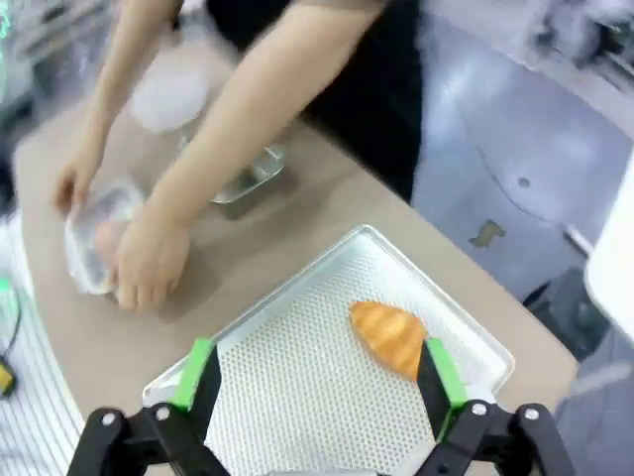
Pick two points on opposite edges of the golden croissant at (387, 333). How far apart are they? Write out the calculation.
Physical size ≈ 6.5 cm
Edges: (375, 356), (402, 309)
Size in pixels = √((402 − 375)² + (356 − 309)²) = 54 px
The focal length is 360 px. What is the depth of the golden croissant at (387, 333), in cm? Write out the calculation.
Distance from the camera = focal length × physical size / size in pixels = 360 × 6.5 / 54 = 43.3 cm
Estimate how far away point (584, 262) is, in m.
1.50
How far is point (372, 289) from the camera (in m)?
0.49
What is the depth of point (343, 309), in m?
0.48
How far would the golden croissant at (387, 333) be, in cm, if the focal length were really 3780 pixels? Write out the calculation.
Distance from the camera = focal length × physical size / size in pixels = 3780 × 6.5 / 54 = 455.0 cm
